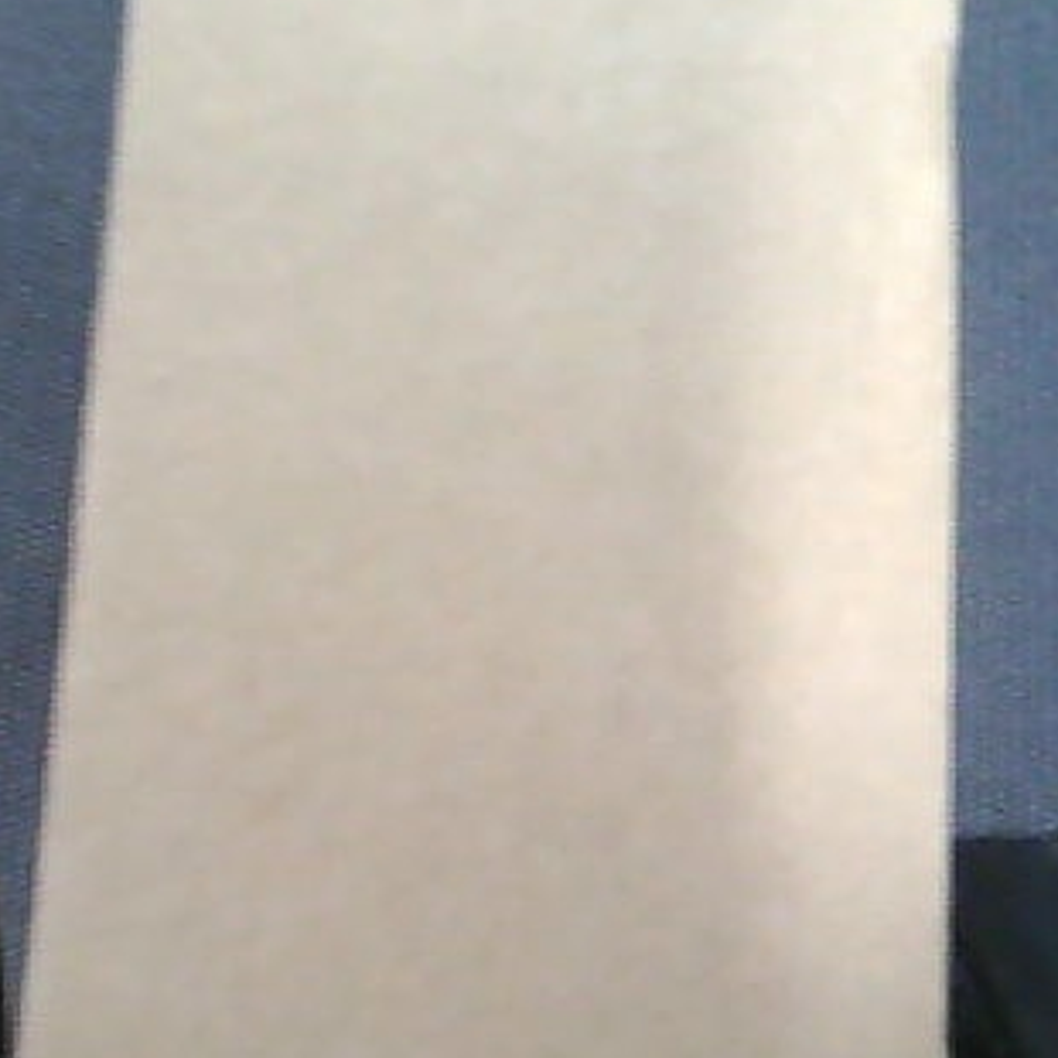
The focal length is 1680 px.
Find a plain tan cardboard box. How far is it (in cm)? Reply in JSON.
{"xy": [486, 1008], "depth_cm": 8.7}
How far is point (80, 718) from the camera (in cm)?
9.1
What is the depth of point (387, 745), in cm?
8.9
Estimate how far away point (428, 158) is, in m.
0.10
